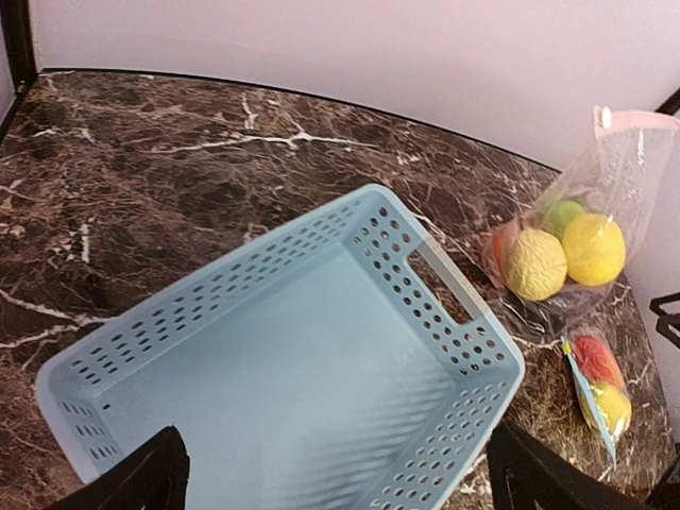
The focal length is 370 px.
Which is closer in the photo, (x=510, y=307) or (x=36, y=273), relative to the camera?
(x=36, y=273)

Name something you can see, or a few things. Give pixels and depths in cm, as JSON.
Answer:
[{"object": "light-blue perforated basket", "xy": [446, 281], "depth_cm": 29.2}]

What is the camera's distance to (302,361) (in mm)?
289

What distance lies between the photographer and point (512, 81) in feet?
1.711

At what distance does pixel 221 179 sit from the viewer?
0.349 meters

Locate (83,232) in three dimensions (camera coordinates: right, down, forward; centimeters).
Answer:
(-21.5, -2.1, 26.6)

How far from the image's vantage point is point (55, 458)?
0.178m

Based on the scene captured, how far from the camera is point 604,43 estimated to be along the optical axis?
44.3cm

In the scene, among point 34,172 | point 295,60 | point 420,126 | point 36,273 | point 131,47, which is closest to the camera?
point 36,273

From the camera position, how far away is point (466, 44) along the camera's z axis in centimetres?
45.5

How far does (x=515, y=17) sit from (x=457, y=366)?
0.492 m

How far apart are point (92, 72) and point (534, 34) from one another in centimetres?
63.8

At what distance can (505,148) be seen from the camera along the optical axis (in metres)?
0.676

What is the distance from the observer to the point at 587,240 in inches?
12.16

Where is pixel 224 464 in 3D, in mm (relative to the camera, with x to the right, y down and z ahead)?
(-77, 150, 227)

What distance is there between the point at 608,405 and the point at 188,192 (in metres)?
0.557

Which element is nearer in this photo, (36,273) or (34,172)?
(36,273)

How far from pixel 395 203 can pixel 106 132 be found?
305 mm
